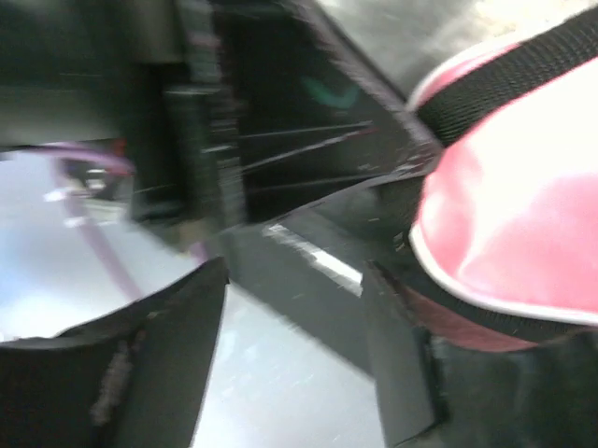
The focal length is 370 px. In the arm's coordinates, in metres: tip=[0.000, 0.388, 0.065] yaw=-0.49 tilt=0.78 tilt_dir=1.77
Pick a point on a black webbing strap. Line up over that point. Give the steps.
Black webbing strap: at (462, 105)
Spot straight below the gripper: (351, 231)
Gap right in the image: about 0.052 m
Gap up in the image: about 0.063 m
Image right, in the arm's axes = (cos(yaw), sin(yaw)) = (cos(-0.49), sin(-0.49)) = (0.882, -0.471)
Image up, in the arm's axes = (-sin(yaw), cos(yaw)) = (0.471, 0.882)
Move = gap right * image right + gap up * image up = 0.052 * (0.882, -0.471) + 0.063 * (0.471, 0.882) = (0.076, 0.031) m
Target = tip + move = (0.000, 0.388) + (0.076, 0.031) = (0.076, 0.419) m
Distance to move = sqrt(0.076^2 + 0.031^2) = 0.082 m
Lined up already (within 0.02 m)? 0.082 >= 0.02, so no
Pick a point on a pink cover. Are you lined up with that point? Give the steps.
Pink cover: at (505, 231)
Spot straight below the gripper: (351, 231)
Gap right in the image: about 0.071 m
Gap up in the image: about 0.015 m
Image right, in the arm's axes = (cos(yaw), sin(yaw)) = (cos(-0.49), sin(-0.49)) = (0.882, -0.471)
Image up, in the arm's axes = (-sin(yaw), cos(yaw)) = (0.471, 0.882)
Move = gap right * image right + gap up * image up = 0.071 * (0.882, -0.471) + 0.015 * (0.471, 0.882) = (0.070, -0.020) m
Target = tip + move = (0.000, 0.388) + (0.070, -0.020) = (0.070, 0.368) m
Distance to move = sqrt(0.070^2 + (-0.020)^2) = 0.073 m
Lined up (within 0.02 m)? 0.073 >= 0.02, so no
